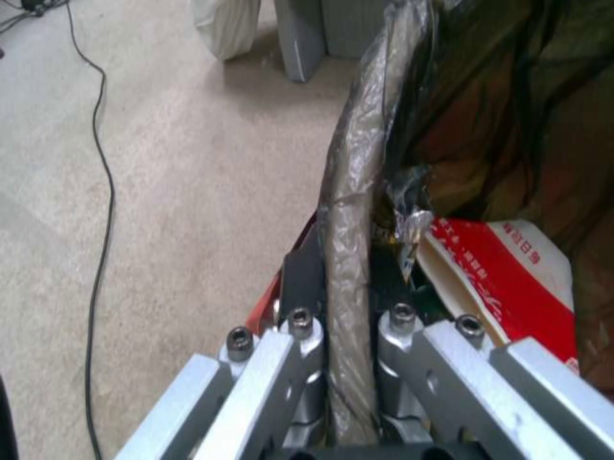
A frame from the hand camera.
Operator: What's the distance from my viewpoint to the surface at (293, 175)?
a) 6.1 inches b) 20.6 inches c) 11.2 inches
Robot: b)
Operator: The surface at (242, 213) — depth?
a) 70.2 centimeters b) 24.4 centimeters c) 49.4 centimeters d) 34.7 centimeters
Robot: c)
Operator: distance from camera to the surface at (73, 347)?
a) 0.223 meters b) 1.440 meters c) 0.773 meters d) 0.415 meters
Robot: d)
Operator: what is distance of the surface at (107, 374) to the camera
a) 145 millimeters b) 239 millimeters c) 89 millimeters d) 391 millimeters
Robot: d)
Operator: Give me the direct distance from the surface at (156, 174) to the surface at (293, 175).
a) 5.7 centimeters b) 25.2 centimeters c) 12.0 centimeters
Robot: b)
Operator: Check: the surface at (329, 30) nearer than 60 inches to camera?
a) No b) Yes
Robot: b)
